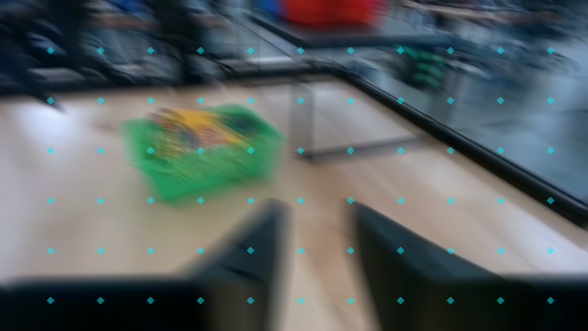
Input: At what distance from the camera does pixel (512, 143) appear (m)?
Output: 2.37 meters
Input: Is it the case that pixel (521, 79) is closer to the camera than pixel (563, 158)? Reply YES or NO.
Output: NO
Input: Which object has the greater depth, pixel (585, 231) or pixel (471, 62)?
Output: pixel (471, 62)
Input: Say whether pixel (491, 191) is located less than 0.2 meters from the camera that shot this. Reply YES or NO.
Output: NO
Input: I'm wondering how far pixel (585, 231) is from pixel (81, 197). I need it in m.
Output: 0.54 meters
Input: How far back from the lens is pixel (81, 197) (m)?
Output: 0.33 meters
